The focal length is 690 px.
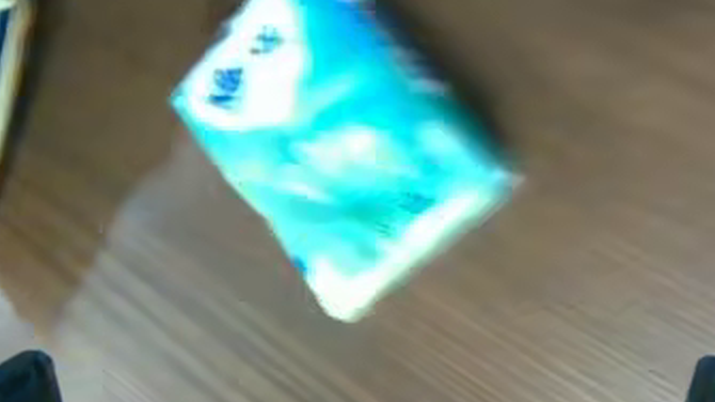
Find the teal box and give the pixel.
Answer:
[344,163]

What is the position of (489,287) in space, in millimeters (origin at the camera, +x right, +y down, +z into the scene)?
(35, 22, 184)

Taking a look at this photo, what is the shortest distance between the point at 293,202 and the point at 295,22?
45mm

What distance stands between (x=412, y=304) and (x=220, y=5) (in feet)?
0.343

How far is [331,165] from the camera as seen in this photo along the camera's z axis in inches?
6.72

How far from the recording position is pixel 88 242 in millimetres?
247

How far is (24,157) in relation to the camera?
0.254m

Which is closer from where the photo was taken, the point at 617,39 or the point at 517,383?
the point at 617,39

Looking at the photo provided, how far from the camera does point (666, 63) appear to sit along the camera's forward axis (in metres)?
0.155

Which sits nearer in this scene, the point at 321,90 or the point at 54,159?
the point at 321,90

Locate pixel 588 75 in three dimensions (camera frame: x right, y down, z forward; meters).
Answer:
(0.056, -0.030, 0.163)

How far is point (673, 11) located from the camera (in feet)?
0.501

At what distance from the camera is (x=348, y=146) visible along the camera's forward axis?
0.551ft

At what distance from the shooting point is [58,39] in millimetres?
237

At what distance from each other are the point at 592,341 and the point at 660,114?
58 mm

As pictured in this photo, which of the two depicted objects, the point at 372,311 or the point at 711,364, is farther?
the point at 372,311

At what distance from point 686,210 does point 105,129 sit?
180 millimetres

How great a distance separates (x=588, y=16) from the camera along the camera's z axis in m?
0.161
